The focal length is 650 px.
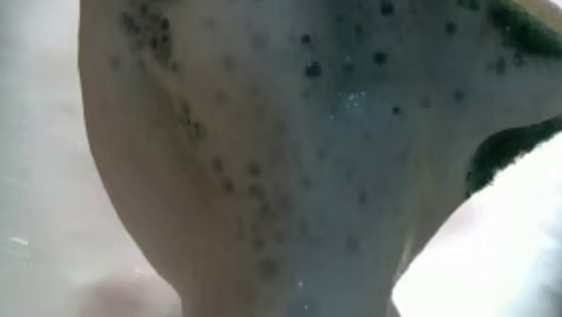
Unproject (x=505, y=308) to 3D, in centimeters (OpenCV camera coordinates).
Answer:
(6.9, 4.5, 20.4)

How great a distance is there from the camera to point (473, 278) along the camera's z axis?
0.201m

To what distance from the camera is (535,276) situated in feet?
0.663

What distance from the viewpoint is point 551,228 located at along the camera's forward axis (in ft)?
0.654

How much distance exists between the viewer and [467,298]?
0.203m

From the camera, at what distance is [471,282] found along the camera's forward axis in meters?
0.202

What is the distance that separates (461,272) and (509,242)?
17mm

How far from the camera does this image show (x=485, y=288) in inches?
7.96

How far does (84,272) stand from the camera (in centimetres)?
18.9

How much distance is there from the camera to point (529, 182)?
0.643ft

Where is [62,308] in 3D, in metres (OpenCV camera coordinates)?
(-0.063, 0.043, 0.193)
